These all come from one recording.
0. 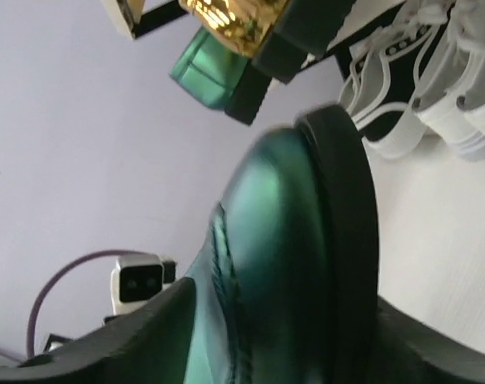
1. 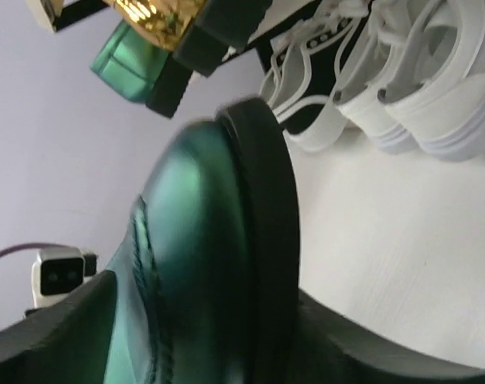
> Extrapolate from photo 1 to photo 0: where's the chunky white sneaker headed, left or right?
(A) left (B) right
B
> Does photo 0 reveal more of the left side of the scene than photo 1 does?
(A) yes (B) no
A
